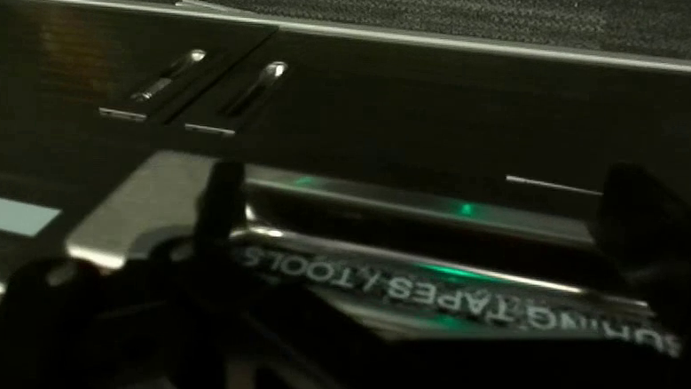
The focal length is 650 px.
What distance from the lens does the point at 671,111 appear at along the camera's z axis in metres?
0.712

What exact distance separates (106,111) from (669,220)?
0.573m

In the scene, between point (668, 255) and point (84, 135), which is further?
point (84, 135)

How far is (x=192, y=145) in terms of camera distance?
0.571 metres

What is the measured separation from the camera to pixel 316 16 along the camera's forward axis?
3.627ft

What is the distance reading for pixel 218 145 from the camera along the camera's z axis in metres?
0.575

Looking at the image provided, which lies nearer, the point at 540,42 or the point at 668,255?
the point at 668,255

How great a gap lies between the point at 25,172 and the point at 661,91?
67.7 centimetres

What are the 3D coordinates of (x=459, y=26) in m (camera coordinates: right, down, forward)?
(0.186, -0.278, 1.072)

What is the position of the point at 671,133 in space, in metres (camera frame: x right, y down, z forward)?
(0.321, -0.061, 0.661)

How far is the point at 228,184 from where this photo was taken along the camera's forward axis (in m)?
0.146

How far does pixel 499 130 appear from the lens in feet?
2.118

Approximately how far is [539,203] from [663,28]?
64.3 centimetres

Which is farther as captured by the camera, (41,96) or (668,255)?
(41,96)

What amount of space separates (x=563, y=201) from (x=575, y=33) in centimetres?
60.1

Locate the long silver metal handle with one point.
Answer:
[377,253]

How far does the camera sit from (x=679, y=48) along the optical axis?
102.4cm

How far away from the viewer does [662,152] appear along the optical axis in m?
0.624
